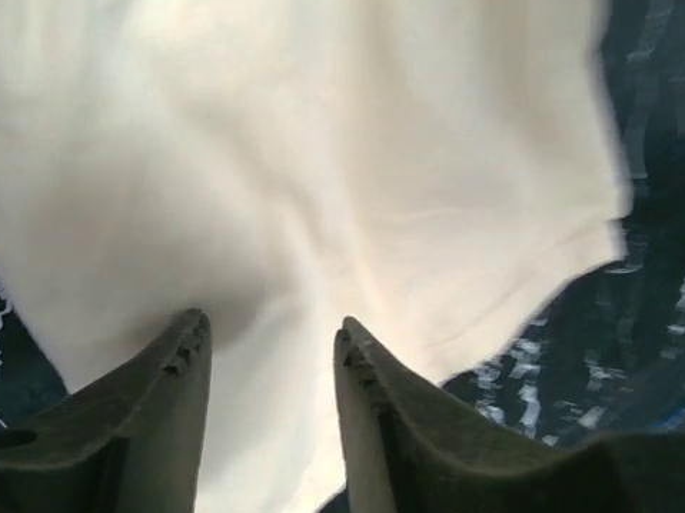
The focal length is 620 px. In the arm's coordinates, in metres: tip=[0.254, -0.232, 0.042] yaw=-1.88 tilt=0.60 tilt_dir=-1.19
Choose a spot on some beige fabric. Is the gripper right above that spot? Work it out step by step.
Beige fabric: pixel (246, 105)
Where the gripper would land: (233, 282)
Gap right in the picture ~ 0.006 m
Gap up in the picture ~ 0.047 m
Picture right, in the arm's axes = (cos(yaw), sin(yaw)) = (cos(-1.88), sin(-1.88)) = (-0.304, -0.953)
Picture up, in the arm's axes = (-sin(yaw), cos(yaw)) = (0.953, -0.304)
Move = gap right * picture right + gap up * picture up = 0.006 * (-0.304, -0.953) + 0.047 * (0.953, -0.304) = (0.043, -0.020) m
Goal = tip + move = (0.254, -0.232) + (0.043, -0.020) = (0.297, -0.252) m
Distance to move = sqrt(0.043**2 + (-0.020)**2) = 0.047 m
Lined up (within 0.02 m)? 0.047 >= 0.02, so no
